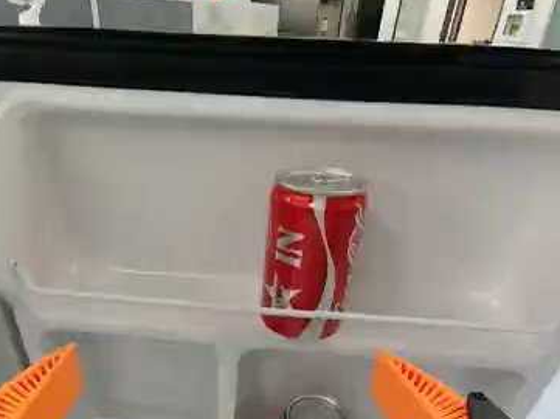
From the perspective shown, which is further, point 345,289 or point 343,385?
point 343,385

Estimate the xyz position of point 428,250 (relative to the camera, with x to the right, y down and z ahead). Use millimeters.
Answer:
(107, 32, 282)

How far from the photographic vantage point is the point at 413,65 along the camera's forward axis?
0.242 m

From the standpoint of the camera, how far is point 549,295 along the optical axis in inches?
10.07

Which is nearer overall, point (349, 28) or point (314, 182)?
point (314, 182)

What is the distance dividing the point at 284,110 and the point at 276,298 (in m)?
0.116

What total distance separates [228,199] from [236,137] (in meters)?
0.042

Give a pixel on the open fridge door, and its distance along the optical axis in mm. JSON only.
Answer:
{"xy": [309, 67], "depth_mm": 240}

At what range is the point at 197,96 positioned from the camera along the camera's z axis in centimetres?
24.1

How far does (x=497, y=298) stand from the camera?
11.28 inches

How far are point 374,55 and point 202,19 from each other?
3773 mm

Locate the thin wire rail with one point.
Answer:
(418, 325)

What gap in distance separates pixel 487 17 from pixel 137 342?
783.4cm

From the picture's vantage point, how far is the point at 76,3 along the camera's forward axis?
2.921m

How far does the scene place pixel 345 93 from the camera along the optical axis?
0.807 ft

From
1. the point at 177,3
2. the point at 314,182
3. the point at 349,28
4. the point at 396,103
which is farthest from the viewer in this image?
the point at 349,28

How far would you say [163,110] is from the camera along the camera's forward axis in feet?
0.775

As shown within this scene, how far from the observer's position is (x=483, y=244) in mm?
282

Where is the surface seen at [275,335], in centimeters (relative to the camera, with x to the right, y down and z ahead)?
(-0.2, 8.4, 23.9)
